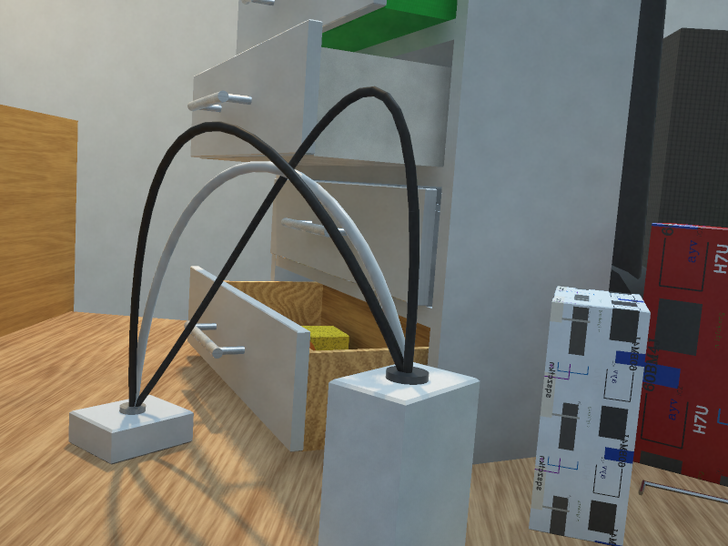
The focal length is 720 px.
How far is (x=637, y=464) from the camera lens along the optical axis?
70.1 centimetres

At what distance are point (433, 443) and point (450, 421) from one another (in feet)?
0.068

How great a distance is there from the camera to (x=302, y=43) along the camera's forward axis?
0.585m

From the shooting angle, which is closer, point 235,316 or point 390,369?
point 390,369

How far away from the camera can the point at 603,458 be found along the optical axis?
526 mm

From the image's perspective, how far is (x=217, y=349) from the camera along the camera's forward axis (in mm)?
726

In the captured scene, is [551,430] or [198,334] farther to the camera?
[198,334]

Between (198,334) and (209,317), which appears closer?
(198,334)

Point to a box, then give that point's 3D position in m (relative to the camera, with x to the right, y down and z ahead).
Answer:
(589,414), at (0.164, 0.103, 0.526)

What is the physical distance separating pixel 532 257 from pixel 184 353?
0.548 meters

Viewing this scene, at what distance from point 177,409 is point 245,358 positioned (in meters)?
0.094

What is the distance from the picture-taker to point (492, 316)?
0.657 metres

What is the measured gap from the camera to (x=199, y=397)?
81.6 cm

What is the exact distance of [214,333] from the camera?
862 millimetres

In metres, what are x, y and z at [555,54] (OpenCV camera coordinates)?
(0.172, -0.197, 0.647)

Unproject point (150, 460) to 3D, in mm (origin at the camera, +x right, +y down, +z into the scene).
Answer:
(-186, 163, 629)

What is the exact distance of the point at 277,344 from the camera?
653mm

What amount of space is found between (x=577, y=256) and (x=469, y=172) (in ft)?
0.488
